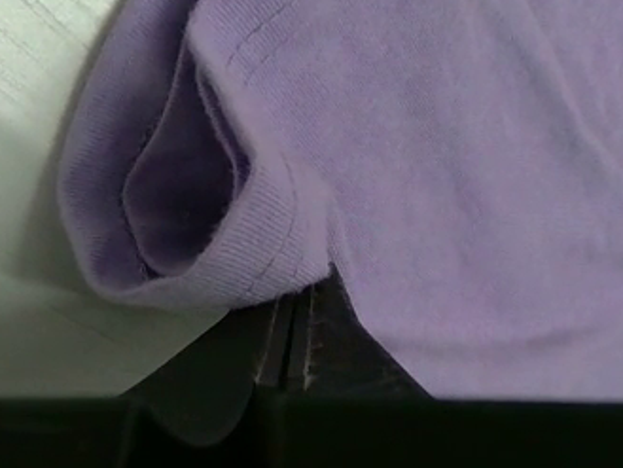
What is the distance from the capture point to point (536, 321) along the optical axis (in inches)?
9.54

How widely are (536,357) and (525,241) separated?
5.4 centimetres

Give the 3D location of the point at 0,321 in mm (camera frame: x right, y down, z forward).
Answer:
(-49, 14, 118)

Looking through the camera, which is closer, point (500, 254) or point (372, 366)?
point (372, 366)

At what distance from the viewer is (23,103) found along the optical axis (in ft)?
0.353

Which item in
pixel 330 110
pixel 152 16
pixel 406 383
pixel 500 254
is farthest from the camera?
pixel 500 254

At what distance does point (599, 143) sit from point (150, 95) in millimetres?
160

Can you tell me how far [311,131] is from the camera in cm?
14.5

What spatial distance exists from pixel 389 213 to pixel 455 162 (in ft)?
0.078

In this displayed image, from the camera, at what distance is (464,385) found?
22.3cm

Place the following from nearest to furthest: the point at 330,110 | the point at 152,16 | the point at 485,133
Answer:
the point at 152,16 → the point at 330,110 → the point at 485,133

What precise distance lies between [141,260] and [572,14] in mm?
138

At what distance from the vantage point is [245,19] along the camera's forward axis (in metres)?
0.123

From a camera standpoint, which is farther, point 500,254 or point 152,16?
point 500,254

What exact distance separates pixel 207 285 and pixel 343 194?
5.2 centimetres

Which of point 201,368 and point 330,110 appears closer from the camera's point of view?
point 201,368

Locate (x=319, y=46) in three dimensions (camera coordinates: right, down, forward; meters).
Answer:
(0.001, -0.035, 0.139)

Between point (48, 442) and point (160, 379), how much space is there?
2.16 inches

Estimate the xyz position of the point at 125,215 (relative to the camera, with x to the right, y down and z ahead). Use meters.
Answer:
(-0.030, -0.003, 0.122)

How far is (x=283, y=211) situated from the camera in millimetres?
123

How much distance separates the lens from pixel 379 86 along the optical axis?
6.06 inches

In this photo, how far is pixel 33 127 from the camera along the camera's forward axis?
11.0 centimetres

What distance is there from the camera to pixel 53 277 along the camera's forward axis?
0.399 feet
